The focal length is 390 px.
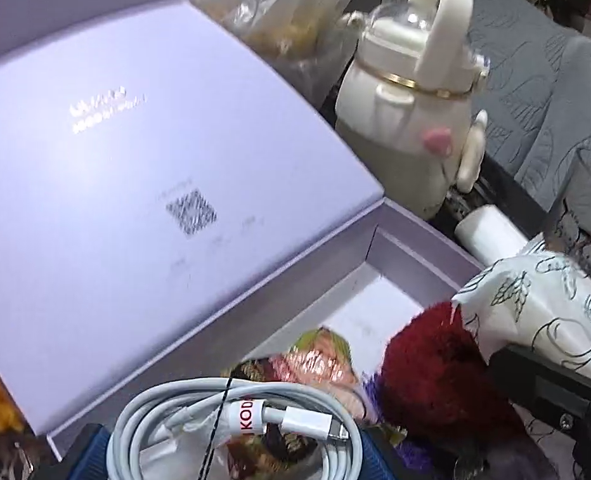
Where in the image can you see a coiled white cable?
(236, 467)

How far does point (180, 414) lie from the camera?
0.327ft

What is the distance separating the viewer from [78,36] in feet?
0.669

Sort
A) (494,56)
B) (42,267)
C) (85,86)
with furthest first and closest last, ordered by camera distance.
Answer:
(494,56) > (85,86) > (42,267)

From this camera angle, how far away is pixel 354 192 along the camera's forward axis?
0.224 m

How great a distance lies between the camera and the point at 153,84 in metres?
0.205

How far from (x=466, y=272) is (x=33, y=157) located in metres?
0.240

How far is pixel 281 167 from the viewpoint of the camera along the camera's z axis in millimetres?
210

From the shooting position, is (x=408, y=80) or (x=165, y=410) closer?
(x=165, y=410)

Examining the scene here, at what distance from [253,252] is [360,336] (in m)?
0.088

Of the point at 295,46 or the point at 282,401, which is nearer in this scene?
the point at 282,401

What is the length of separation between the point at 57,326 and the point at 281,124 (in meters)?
0.163

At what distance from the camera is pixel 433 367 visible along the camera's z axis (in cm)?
15.3

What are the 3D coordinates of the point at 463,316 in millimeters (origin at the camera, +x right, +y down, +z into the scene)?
(63, 25, 134)

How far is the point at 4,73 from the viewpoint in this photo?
0.570ft

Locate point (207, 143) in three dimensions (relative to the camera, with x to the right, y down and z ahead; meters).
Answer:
(-0.044, -0.052, 0.199)

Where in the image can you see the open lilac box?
(420,257)

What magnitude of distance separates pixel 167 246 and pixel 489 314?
5.27 inches

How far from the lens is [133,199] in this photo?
17.0 cm
